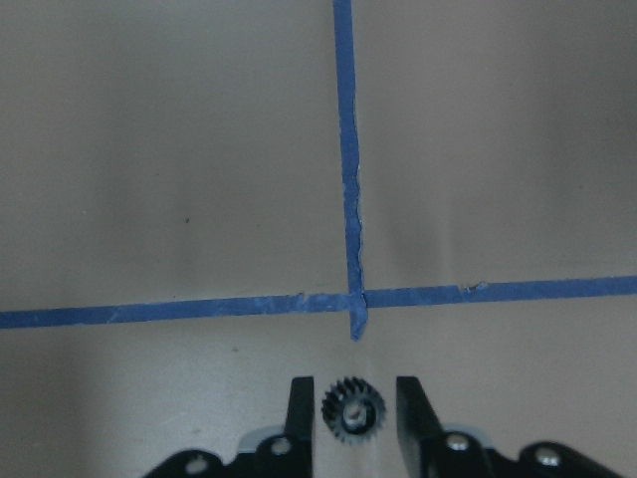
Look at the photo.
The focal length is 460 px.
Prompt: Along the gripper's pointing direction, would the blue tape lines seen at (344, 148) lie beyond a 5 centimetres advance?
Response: yes

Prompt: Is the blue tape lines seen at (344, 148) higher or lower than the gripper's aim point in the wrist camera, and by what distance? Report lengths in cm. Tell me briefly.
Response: A correction of 9.6 centimetres up.

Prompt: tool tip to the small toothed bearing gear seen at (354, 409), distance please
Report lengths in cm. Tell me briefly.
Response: 0.5 centimetres, roughly.

